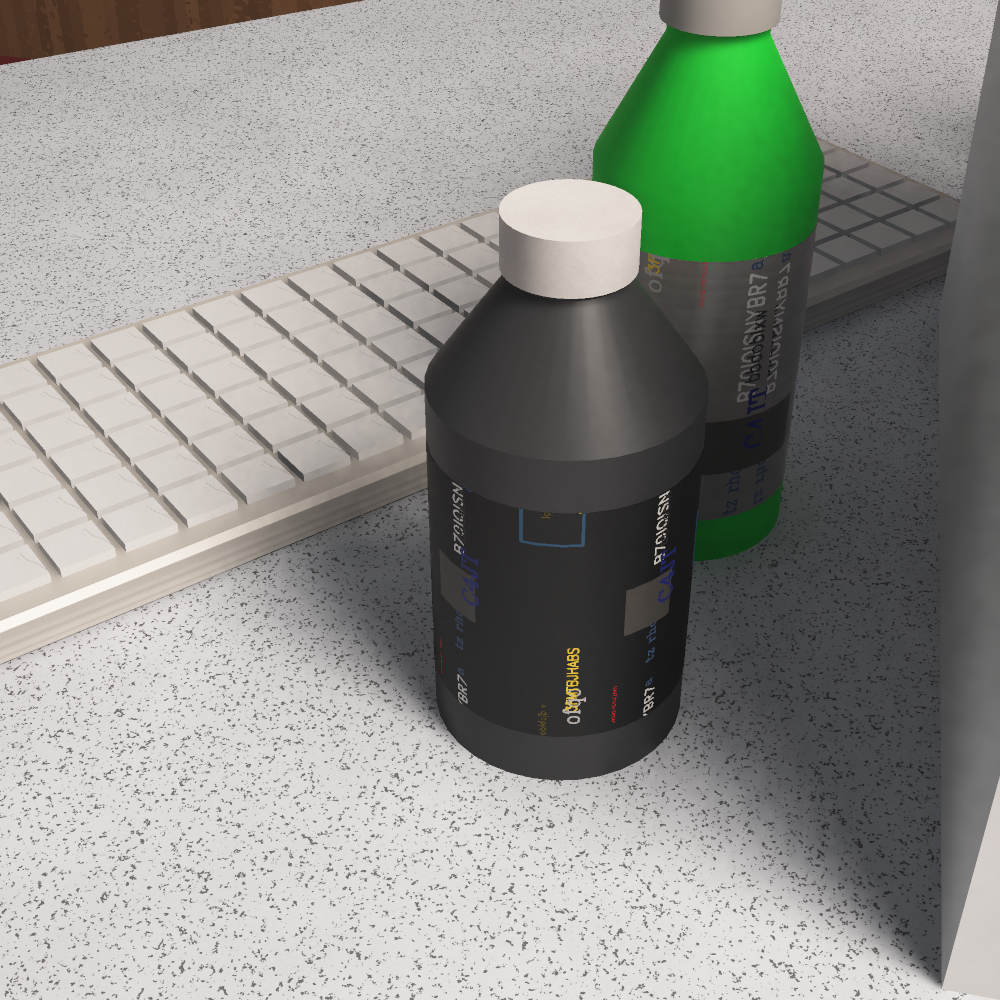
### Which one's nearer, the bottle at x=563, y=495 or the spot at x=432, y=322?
the bottle at x=563, y=495

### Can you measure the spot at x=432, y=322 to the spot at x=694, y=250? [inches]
6.1 inches

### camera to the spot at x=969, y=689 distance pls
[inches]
13.5 inches

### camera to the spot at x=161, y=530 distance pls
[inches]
16.8 inches

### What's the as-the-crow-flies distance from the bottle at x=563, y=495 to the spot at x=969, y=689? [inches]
4.1 inches

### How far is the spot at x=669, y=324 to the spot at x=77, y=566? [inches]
7.2 inches

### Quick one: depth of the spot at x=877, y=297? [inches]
22.1 inches

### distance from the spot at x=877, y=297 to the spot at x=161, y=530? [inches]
11.2 inches

